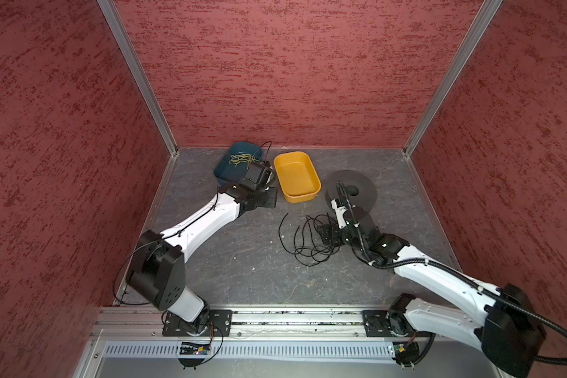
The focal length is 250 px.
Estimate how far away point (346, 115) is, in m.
1.111
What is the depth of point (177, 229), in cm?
48.3
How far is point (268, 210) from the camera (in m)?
1.024
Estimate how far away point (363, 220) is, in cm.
62.1
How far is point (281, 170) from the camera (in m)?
1.165
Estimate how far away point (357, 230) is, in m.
0.638
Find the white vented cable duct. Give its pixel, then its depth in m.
(223, 352), 0.720 m
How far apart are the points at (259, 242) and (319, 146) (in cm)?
59.2
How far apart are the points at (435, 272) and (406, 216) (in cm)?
54.6
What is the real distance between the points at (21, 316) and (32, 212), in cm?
22.7
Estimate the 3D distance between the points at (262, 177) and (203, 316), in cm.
40.8
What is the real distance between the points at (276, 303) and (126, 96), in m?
0.904
